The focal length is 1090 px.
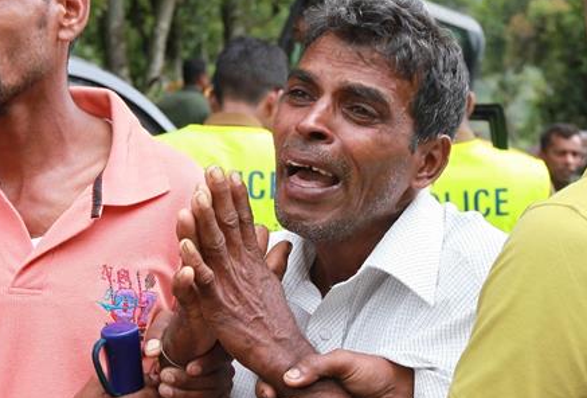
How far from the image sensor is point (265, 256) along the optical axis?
1.77 metres

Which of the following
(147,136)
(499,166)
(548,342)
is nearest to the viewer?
(548,342)

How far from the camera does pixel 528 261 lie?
4.04 ft

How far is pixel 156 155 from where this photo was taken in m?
2.12

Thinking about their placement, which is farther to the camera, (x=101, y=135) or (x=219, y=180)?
(x=101, y=135)

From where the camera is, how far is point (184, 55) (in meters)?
19.0

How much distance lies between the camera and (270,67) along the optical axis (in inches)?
193

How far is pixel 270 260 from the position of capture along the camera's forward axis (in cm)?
183

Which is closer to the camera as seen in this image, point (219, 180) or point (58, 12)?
point (219, 180)

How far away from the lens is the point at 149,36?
60.4ft

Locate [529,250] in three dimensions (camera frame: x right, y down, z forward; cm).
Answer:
(27, 6, 123)

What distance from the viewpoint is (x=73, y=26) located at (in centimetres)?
219

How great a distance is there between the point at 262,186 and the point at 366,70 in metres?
2.11

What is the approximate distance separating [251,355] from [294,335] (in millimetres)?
70

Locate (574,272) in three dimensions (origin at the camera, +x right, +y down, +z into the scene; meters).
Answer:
(0.31, 0.08, 1.20)

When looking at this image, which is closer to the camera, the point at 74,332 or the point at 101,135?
the point at 74,332

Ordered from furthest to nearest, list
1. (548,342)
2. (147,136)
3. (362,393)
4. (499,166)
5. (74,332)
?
(499,166) → (147,136) → (74,332) → (362,393) → (548,342)

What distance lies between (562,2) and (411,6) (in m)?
24.7

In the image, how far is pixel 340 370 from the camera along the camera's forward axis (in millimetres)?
1540

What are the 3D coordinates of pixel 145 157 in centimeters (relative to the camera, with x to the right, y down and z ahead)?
(-28, -8, 210)

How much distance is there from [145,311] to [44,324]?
173 mm

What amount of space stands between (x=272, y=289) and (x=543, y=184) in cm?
302

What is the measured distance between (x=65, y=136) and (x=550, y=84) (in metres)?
21.7
